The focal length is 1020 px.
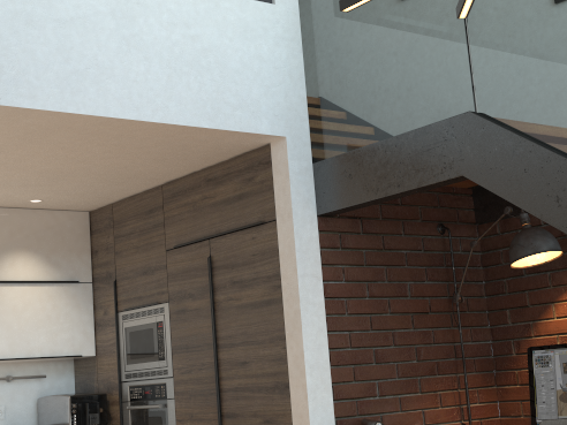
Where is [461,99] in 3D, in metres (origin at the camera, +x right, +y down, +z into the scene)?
(0.78, -0.49, 4.48)

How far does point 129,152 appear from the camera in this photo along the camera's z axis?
5170 mm

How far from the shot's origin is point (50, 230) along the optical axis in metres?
6.49

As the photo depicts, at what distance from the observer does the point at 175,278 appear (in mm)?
5850

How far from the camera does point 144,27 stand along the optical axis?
15.4ft

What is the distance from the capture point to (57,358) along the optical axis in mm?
6423

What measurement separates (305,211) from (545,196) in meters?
1.39

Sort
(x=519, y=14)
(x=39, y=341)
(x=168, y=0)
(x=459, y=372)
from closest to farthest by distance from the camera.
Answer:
(x=519, y=14) → (x=168, y=0) → (x=459, y=372) → (x=39, y=341)

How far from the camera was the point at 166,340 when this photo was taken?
5.90 meters

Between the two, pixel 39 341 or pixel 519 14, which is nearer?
pixel 519 14

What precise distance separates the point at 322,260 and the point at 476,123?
3.81 feet

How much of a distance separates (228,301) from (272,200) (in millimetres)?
634

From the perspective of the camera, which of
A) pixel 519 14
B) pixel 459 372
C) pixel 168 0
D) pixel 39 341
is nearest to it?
pixel 519 14

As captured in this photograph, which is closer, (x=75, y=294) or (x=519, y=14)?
(x=519, y=14)

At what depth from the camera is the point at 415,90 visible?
4.70 meters

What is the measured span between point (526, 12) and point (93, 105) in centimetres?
188

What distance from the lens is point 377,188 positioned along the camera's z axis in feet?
15.8

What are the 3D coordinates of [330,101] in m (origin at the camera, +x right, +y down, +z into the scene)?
(0.23, -0.56, 5.16)

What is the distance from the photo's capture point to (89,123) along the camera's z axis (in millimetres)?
4564

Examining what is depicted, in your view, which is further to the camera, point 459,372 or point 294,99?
point 459,372

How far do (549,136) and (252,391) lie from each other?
2.05m

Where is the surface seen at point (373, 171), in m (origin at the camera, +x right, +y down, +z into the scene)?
(0.43, -0.20, 4.83)

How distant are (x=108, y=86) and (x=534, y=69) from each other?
1.82 metres
